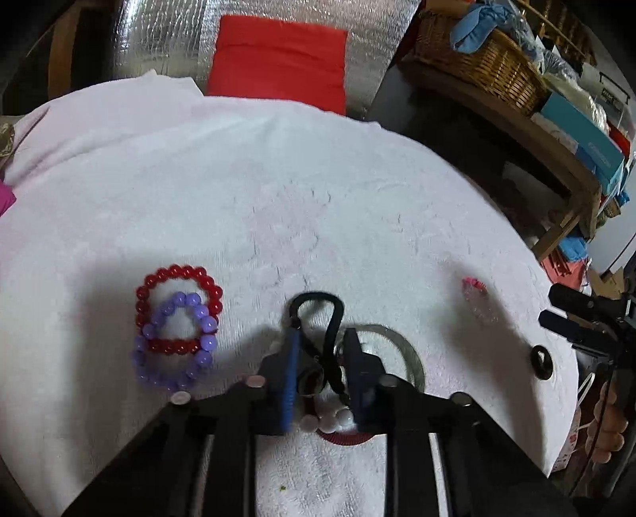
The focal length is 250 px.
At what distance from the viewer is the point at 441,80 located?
0.507m

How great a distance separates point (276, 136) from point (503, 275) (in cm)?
37.7

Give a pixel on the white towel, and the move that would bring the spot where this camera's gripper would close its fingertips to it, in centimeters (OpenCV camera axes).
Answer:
(278,179), offset (-3.8, -12.9, 10.1)

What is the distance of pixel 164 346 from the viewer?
11.6 cm

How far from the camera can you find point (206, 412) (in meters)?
0.063

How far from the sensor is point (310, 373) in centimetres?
12.3

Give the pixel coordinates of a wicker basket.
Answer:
(477, 60)

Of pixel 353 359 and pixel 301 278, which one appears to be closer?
pixel 353 359

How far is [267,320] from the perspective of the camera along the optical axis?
14.2 cm

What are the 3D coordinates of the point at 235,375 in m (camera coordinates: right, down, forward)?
(-0.044, 0.055, 0.119)

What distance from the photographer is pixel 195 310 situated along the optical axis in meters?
0.124

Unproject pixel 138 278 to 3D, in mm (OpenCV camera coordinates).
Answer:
(-120, 3, 131)

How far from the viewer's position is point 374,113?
825 millimetres

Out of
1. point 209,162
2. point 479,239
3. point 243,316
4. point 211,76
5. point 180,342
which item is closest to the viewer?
point 180,342

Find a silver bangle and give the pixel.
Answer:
[412, 354]

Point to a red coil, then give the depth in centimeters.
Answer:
(342, 440), 10.7 centimeters

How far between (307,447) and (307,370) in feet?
0.140

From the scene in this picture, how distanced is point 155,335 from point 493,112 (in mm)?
774

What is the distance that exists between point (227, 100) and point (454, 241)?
45.4cm

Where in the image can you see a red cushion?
(278, 60)

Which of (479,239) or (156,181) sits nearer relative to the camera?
(156,181)

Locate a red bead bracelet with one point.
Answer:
(179, 275)

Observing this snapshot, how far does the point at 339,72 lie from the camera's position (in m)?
0.553
